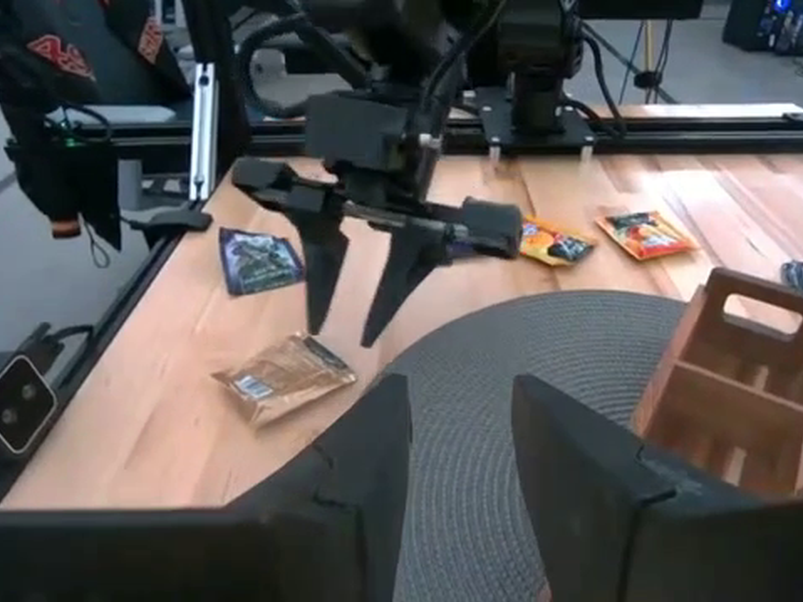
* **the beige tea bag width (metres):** 0.066
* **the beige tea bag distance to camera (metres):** 0.351
